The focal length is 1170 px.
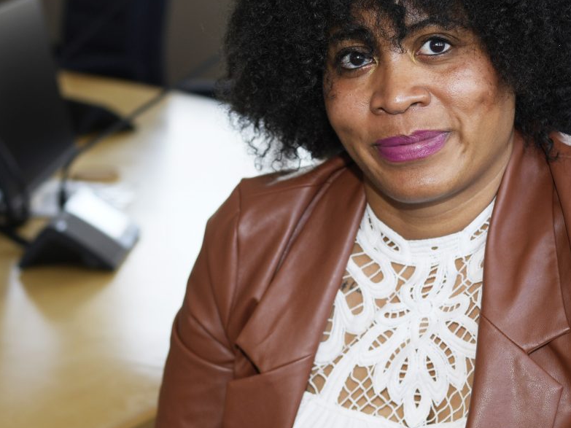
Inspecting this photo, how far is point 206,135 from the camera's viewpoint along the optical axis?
9.56ft

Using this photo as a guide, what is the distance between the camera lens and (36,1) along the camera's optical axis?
7.81ft

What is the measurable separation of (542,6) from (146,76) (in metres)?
3.07

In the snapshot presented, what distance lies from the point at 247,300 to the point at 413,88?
0.27 meters

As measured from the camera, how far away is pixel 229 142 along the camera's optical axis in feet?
9.23

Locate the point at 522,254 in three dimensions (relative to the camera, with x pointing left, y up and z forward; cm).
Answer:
(-22, -4, 110)

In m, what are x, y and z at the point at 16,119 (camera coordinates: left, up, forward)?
(0.49, 0.17, 2.14)

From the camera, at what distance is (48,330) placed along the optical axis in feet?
5.41

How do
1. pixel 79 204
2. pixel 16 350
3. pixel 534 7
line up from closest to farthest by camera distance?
1. pixel 534 7
2. pixel 16 350
3. pixel 79 204

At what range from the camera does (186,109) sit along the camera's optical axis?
3230 millimetres

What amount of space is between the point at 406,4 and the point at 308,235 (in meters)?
0.27

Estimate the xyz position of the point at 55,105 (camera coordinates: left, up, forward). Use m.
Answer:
(0.47, 0.22, 2.38)

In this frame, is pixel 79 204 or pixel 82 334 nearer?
pixel 82 334

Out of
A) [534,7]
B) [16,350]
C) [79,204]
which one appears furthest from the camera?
[79,204]

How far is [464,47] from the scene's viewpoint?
111cm

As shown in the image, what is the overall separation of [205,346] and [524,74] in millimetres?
413

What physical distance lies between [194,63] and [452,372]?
433 cm

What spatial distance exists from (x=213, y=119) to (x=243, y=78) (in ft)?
5.98

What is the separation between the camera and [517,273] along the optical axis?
3.58ft

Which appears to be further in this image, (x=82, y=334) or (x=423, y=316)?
(x=82, y=334)

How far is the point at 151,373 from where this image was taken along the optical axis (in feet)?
4.96

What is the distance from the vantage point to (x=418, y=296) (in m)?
1.15

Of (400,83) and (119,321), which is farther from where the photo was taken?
(119,321)
